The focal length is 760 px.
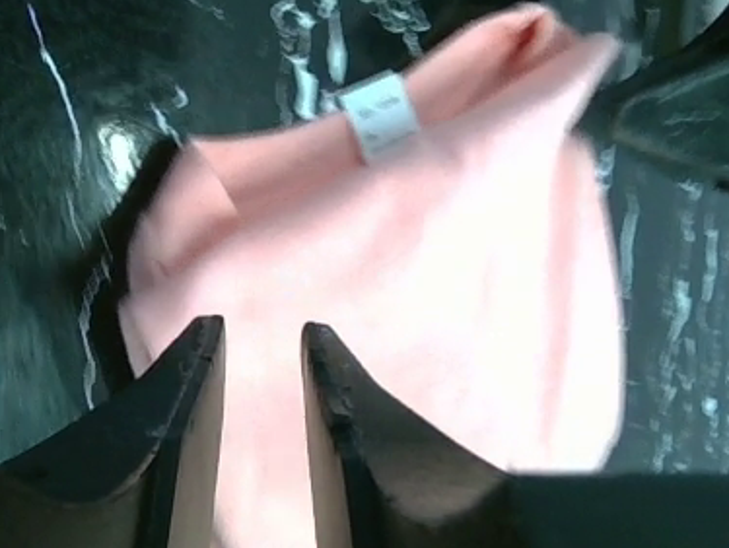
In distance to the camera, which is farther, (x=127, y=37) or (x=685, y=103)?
(x=685, y=103)

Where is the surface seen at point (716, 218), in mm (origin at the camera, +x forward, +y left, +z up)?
(543, -237, 38)

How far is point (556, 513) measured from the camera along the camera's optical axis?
0.036 meters

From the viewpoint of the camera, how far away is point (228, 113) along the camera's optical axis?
0.652 ft

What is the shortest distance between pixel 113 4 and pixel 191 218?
5.3 cm

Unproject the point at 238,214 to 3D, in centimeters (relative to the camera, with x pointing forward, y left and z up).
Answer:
(19.1, 3.2, 1.5)

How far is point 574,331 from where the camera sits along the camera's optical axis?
1.068 ft

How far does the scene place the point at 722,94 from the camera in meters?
0.289

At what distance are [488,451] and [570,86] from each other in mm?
134

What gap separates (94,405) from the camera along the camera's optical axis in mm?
185

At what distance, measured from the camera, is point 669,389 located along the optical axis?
53.9 centimetres

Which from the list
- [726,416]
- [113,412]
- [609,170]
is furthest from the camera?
[726,416]

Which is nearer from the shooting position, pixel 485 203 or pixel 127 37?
pixel 127 37

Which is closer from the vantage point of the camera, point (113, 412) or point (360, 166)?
point (113, 412)

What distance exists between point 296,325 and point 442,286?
0.205ft

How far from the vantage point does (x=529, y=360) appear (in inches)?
11.74

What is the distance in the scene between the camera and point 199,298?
173 millimetres

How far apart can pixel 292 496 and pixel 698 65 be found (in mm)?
212

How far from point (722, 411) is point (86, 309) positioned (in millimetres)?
601

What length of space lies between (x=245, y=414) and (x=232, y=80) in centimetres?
8.7

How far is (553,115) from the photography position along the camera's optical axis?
27.3 centimetres

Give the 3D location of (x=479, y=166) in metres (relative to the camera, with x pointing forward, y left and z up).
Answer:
(0.249, -0.036, 0.035)

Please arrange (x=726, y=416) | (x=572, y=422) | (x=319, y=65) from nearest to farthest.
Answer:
(x=319, y=65) < (x=572, y=422) < (x=726, y=416)
